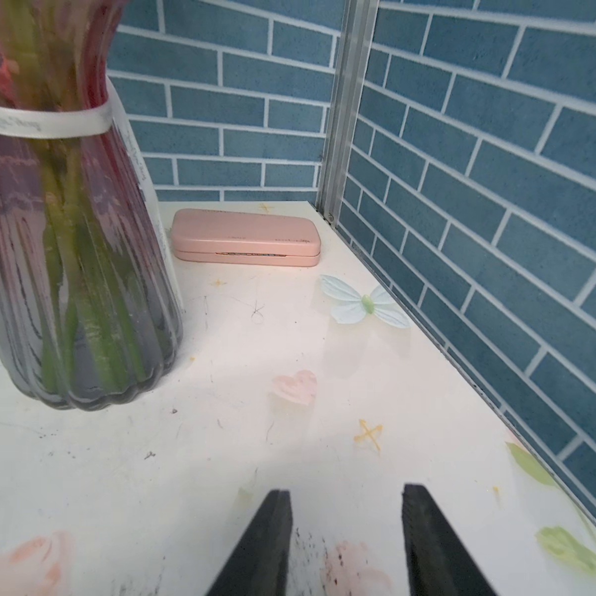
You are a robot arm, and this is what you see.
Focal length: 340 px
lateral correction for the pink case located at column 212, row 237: left
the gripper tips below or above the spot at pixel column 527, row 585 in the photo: above
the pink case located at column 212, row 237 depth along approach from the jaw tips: 30.1 cm
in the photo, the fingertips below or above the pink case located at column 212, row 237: below
